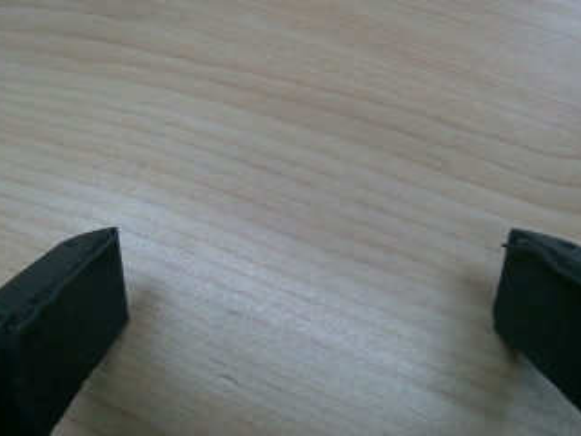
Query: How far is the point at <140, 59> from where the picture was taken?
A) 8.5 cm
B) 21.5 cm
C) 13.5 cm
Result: C
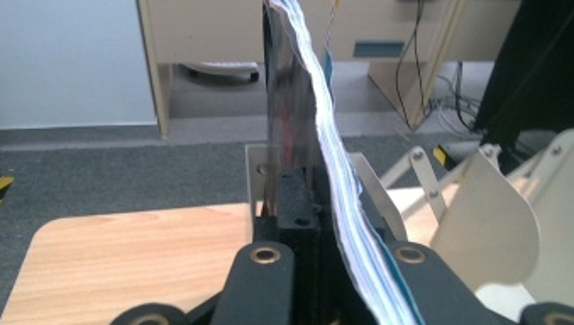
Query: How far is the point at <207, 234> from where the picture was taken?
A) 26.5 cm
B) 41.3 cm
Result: B
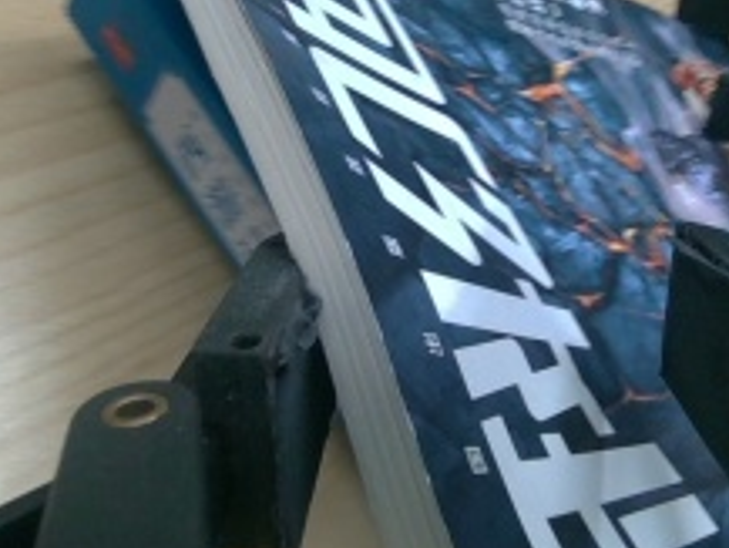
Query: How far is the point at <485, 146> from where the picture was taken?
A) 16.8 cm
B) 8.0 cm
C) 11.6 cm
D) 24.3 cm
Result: A
